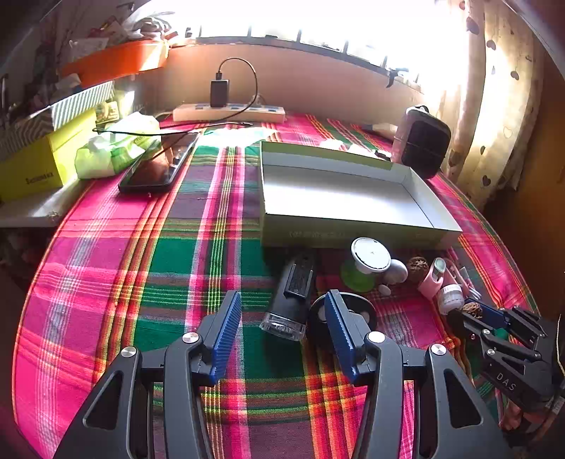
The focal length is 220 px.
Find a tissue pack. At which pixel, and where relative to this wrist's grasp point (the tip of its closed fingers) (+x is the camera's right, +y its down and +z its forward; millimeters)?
(117, 148), offset (-219, -156, 78)

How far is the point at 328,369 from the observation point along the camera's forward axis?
0.121 m

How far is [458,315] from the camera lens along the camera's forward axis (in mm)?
140

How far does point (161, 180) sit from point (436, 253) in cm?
33.6

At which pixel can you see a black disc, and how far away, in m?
[367, 311], 0.129 m

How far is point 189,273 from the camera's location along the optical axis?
155 mm

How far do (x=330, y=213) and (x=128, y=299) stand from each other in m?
0.207

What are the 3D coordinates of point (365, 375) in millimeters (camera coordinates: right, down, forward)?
(29, 47, 61)

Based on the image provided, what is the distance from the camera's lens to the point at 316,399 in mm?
106

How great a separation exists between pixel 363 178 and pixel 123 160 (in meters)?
0.347

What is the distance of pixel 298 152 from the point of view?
0.270 metres

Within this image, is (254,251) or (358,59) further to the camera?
(358,59)

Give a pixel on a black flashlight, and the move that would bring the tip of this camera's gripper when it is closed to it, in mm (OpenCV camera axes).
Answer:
(293, 293), offset (7, -2, 1)

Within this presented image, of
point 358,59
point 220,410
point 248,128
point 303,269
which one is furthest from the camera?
point 358,59

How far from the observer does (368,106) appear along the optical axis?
55.3 cm

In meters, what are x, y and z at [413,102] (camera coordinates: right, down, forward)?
(0.449, -0.471, 0.535)

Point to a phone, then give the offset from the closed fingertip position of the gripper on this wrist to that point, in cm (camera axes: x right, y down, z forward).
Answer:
(159, 166), offset (-15.7, -12.9, 10.6)

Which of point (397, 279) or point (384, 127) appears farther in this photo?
point (384, 127)

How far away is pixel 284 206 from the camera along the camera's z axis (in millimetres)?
223

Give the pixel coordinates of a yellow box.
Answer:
(39, 166)

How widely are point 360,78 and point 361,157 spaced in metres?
0.441

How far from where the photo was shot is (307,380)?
11.5 centimetres
